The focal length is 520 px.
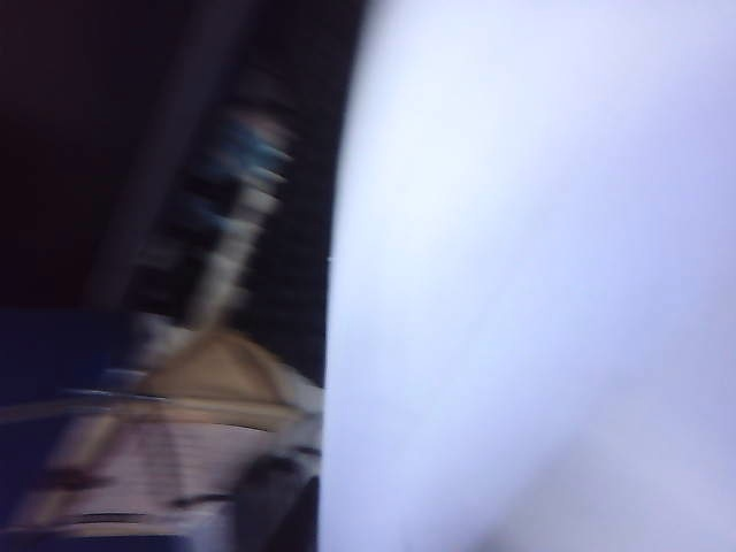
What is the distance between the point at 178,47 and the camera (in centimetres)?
33.1

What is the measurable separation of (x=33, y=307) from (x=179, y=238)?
141 mm

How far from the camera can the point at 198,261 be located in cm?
48.9

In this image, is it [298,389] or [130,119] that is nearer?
[130,119]

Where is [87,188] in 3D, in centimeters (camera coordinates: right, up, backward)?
(-18.8, 5.8, -34.1)

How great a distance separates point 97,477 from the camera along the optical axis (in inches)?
16.29

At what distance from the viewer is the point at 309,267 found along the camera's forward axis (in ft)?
1.326

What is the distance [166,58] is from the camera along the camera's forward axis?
33.0 cm

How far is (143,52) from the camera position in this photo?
319 millimetres

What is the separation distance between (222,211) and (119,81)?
170 mm

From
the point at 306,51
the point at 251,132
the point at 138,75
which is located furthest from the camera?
the point at 251,132

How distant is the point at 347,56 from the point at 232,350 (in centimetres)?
26.0

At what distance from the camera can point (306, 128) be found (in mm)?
406

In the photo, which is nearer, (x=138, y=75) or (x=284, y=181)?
(x=138, y=75)

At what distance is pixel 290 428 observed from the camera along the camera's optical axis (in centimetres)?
45.7

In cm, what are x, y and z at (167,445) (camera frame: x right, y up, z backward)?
(-16.5, -13.2, -41.1)

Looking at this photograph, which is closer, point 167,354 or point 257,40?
point 167,354

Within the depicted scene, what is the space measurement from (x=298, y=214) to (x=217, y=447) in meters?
0.205

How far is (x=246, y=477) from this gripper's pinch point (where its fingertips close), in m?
0.380

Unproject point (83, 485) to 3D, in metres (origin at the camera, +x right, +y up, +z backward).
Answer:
(-0.233, -0.165, -0.414)

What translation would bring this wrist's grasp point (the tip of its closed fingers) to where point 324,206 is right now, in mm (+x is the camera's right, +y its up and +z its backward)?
(-31, 92, -302)

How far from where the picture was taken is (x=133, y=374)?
0.379 metres

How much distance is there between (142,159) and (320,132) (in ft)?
0.417

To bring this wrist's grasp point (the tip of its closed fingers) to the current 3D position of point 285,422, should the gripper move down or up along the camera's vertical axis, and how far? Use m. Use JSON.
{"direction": "down", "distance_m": 0.090}

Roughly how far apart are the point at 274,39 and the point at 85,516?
446mm

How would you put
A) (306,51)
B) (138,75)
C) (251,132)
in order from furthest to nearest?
1. (251,132)
2. (306,51)
3. (138,75)
